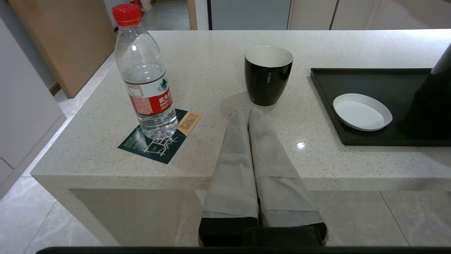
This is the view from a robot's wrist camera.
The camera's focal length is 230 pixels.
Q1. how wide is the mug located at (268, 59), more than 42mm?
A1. yes

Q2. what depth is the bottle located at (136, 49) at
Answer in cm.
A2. ~29.8cm

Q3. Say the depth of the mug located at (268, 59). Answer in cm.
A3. ~47.0cm

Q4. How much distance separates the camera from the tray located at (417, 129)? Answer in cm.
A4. ~41.4cm

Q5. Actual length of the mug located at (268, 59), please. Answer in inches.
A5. ~4.8in

